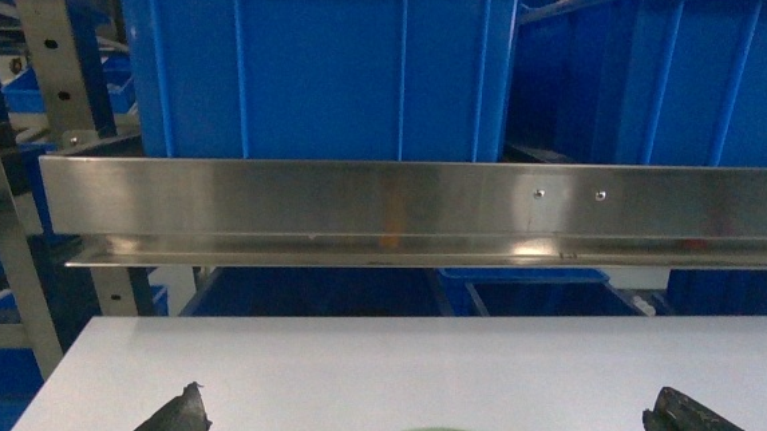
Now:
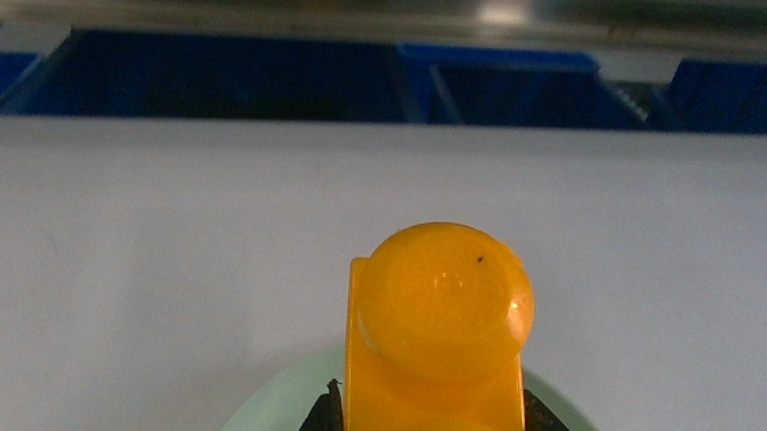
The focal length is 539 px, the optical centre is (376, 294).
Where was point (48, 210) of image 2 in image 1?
[223, 365]
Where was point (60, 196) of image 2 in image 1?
[229, 357]
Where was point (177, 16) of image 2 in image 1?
[309, 258]
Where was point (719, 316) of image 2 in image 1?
hidden
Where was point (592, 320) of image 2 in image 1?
out of view
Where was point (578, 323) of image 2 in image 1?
out of view
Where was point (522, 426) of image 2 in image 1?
on the gripper
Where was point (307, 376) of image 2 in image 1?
out of view
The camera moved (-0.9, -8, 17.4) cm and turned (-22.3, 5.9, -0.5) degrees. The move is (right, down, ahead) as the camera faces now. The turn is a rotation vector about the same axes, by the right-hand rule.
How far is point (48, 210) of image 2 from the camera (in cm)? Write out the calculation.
In image 1: (223, 365)
Lens distortion: small
With the camera's turn undone = (223, 365) rotated by (22.3, -5.9, 0.5) degrees = (156, 148)
Disparity in x = 156 - 48 = 108 px
Pixels from centre = 156 - 376 = -220 px
Depth = (focal length * move right - pixels from centre * move ahead) / disparity = (539 * (-0.9) - (-220) * 17.4) / 108 = (-485.1 - (-3828)) / 108 = 3342.9 / 108 = 31.0 cm
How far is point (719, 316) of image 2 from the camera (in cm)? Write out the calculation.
In image 1: hidden, so can't triangulate
Depth ~ 31.4 cm
